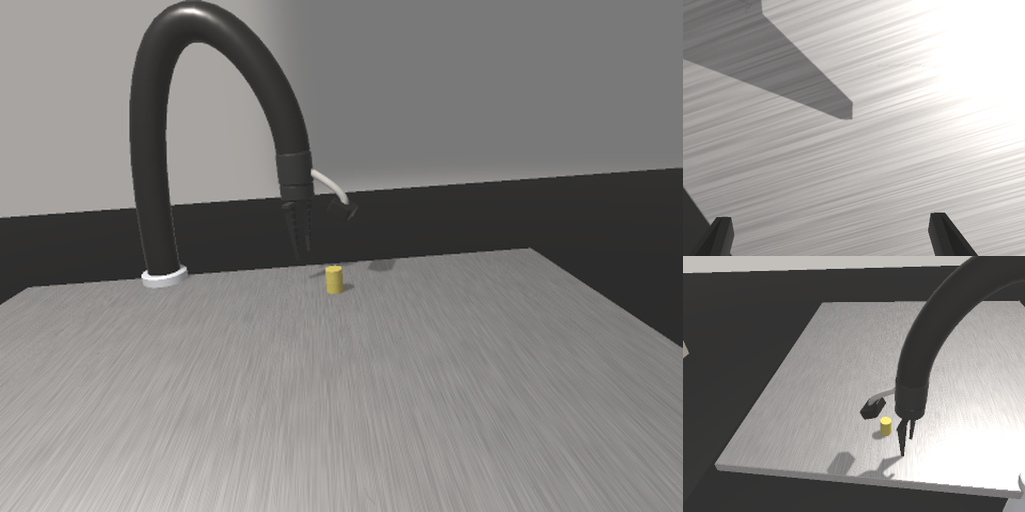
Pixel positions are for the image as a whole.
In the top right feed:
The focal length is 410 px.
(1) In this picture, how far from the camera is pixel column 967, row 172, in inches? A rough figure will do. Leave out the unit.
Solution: 6
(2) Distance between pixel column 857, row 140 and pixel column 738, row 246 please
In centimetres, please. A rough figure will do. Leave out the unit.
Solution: 8
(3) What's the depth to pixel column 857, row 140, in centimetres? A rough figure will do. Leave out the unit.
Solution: 15
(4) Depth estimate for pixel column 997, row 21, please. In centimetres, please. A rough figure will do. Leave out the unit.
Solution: 13
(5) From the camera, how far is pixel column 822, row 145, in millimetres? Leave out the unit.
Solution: 153
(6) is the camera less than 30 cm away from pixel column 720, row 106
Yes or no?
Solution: yes
